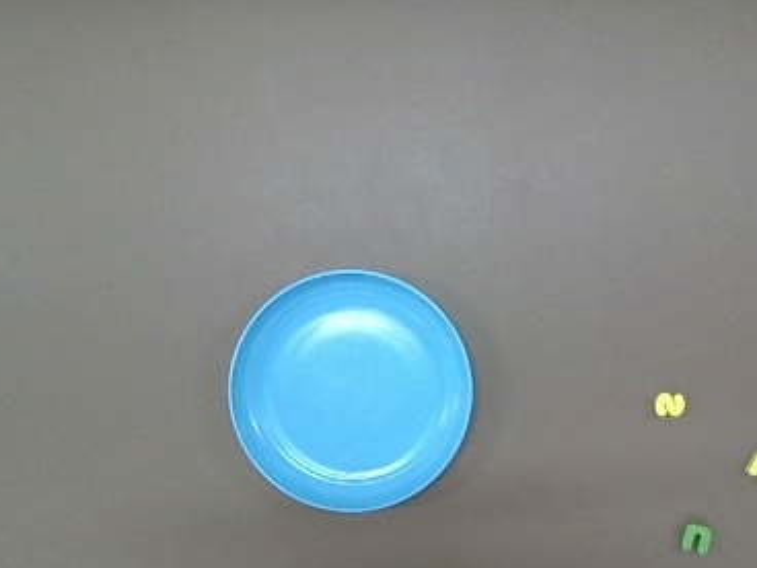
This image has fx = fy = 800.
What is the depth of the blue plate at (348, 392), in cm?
65.0
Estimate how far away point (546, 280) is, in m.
0.672
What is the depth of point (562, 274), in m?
0.673
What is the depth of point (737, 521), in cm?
68.9
